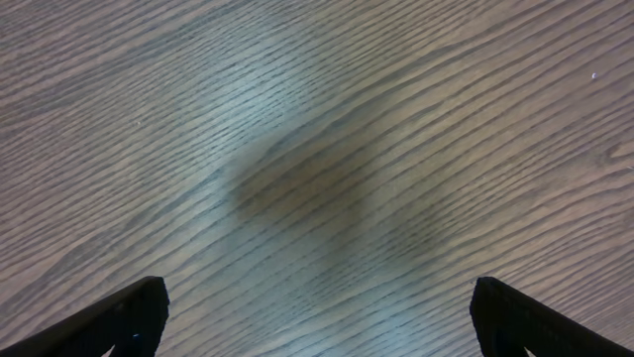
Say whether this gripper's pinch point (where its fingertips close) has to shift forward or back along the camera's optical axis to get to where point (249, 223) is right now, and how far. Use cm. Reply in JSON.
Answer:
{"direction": "forward", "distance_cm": 11.9}

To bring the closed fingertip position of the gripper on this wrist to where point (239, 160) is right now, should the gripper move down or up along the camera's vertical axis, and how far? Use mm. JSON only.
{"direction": "up", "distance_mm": 46}

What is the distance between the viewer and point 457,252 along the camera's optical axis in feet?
0.74

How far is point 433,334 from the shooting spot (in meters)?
0.23

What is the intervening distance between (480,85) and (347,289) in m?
0.16

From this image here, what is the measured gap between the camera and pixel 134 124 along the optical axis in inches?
7.92

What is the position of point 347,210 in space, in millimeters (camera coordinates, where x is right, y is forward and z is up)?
(22, 217, -23)

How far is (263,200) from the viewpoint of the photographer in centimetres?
21.2

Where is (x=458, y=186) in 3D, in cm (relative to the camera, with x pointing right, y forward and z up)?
(9.8, 21.9, -0.7)

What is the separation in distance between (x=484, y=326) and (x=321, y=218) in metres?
0.14

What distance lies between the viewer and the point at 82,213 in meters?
0.21

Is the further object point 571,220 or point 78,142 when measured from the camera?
point 571,220

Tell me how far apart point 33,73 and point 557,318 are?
0.27 meters

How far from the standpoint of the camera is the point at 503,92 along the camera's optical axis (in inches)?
8.35

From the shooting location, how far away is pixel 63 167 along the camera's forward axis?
202 millimetres

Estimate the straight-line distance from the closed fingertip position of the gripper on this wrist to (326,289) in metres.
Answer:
0.14

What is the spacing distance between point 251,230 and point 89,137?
0.12 meters

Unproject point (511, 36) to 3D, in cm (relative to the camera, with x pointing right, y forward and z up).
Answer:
(12.9, 20.8, 9.2)

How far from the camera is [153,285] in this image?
8.8 cm

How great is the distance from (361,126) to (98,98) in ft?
0.54

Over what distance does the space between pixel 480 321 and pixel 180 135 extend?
18.7 cm

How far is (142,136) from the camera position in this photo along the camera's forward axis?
203 mm

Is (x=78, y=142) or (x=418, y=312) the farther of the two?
(x=418, y=312)

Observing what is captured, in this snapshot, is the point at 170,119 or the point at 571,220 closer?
the point at 170,119

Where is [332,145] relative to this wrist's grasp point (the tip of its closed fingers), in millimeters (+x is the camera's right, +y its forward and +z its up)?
(12, 115, 56)
